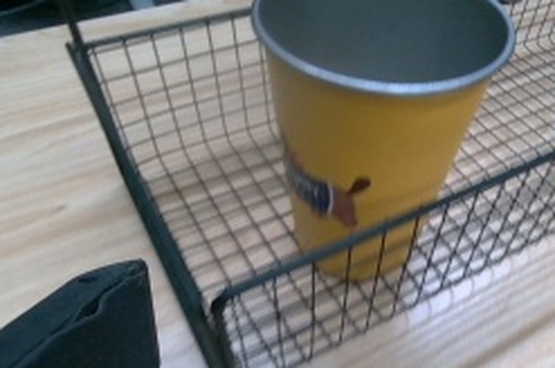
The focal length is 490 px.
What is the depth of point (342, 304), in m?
0.221
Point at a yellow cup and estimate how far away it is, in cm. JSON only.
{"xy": [387, 48], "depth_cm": 20.4}
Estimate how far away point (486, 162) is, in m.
0.283
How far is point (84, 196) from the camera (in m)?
0.252
